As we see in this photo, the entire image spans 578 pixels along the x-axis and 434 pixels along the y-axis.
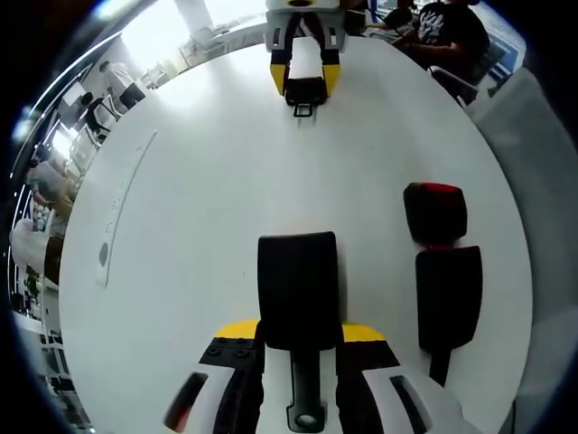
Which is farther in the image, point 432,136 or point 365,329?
point 432,136

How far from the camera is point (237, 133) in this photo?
19.7cm

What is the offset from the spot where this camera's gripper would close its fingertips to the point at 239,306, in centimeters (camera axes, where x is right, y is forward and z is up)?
(-4.7, 1.8, 0.0)

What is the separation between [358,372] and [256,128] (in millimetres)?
230

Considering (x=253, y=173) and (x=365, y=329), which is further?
(x=253, y=173)

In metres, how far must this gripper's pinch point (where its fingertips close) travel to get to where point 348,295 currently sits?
0.036

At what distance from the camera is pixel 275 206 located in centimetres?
15.6

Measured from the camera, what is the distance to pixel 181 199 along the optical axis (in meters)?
0.177

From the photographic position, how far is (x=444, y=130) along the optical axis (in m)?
0.163

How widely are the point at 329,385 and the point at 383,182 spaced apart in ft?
0.557

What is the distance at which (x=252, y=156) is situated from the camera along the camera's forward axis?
0.587 ft

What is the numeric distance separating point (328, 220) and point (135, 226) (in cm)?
23.3

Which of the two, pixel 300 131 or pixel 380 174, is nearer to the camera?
pixel 380 174

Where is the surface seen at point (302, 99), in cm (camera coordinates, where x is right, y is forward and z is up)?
(0.6, 19.2, 15.7)

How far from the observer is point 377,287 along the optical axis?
0.408 feet

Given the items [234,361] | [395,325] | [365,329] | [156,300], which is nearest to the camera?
[234,361]

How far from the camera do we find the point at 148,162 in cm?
21.7

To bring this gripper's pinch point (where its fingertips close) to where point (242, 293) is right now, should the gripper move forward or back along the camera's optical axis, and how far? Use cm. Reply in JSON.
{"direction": "forward", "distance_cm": 2.1}

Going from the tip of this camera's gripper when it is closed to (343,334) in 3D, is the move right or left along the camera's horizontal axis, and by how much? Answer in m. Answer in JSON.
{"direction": "right", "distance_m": 0.021}

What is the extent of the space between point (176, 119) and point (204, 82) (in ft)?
0.450

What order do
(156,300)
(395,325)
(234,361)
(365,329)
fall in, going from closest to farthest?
(234,361) → (365,329) → (395,325) → (156,300)

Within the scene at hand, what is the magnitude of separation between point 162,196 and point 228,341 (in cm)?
19.1

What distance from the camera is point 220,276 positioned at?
14.3cm

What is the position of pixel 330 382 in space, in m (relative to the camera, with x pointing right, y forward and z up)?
(0.025, 0.105, -0.111)

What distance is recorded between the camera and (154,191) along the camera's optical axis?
19.1 centimetres

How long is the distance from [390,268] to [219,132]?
0.774 feet

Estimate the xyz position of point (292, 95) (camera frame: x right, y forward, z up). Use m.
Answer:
(-0.006, 0.193, 0.164)
